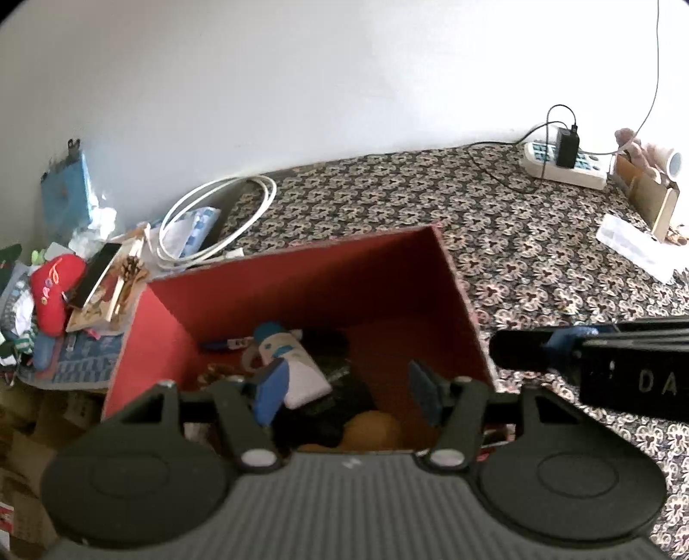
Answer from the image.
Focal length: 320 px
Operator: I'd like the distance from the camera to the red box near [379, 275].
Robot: about 30.8 cm
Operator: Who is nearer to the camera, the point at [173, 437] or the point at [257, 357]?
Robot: the point at [173, 437]
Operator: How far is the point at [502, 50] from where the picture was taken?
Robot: about 44.5 cm
